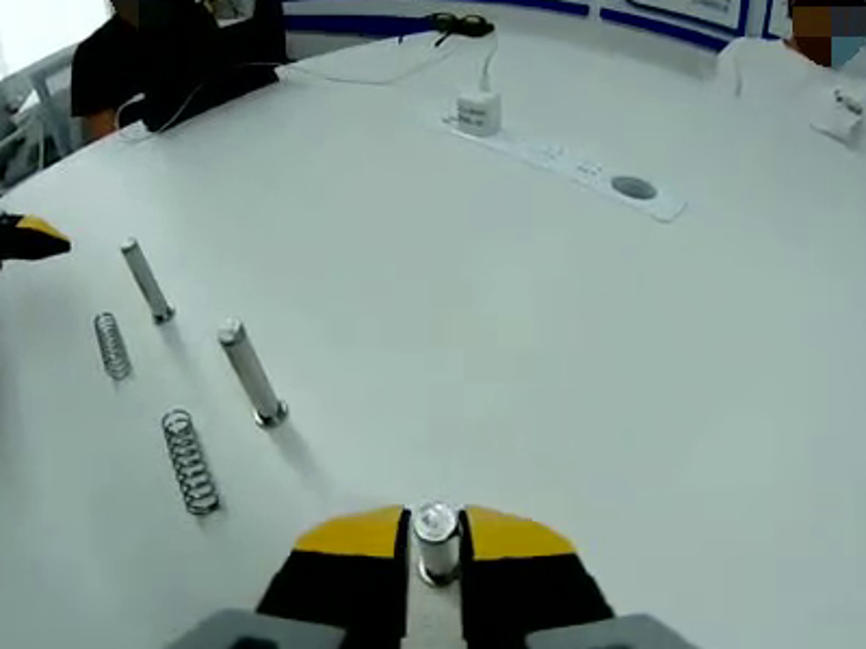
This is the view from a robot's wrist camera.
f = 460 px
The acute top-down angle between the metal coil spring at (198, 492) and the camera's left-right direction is 55°.
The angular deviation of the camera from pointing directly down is 44°.
